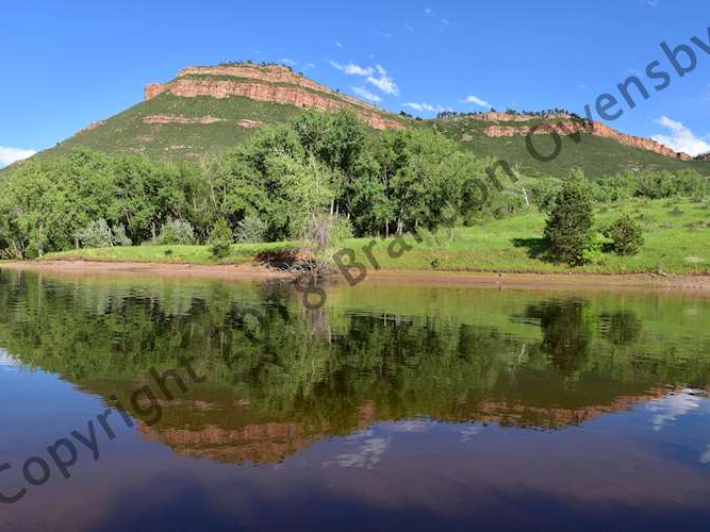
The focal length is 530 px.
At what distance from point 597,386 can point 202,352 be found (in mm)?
13045

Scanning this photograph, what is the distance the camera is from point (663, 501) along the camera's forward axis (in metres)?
8.51

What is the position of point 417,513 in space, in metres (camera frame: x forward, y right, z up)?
(8.00, 0.95, -3.74)

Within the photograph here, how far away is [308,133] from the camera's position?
74.0 m

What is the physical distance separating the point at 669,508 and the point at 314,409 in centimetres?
748

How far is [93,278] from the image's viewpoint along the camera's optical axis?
54.6 metres

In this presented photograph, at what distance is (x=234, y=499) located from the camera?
27.5 ft

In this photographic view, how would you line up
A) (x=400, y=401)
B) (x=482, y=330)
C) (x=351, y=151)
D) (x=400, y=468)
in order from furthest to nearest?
(x=351, y=151) → (x=482, y=330) → (x=400, y=401) → (x=400, y=468)

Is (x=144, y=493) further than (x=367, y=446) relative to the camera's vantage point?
No

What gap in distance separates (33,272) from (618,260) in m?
65.2

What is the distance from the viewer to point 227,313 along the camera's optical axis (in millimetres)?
29362

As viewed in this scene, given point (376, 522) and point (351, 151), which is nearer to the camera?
point (376, 522)

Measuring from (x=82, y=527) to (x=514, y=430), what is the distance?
8.43 m

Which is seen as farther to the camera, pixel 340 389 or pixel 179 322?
pixel 179 322

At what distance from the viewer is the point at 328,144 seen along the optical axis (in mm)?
72864

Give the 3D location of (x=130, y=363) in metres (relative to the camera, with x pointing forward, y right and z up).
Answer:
(17.05, -7.19, -3.12)

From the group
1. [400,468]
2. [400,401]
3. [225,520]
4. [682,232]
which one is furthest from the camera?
[682,232]

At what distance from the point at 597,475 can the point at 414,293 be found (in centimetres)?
3349

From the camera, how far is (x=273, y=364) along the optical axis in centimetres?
1732

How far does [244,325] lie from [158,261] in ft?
154

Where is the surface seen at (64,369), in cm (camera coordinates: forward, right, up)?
(1659, -904, -323)

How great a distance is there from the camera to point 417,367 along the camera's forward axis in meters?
17.2

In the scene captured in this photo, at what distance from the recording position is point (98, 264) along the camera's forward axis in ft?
227
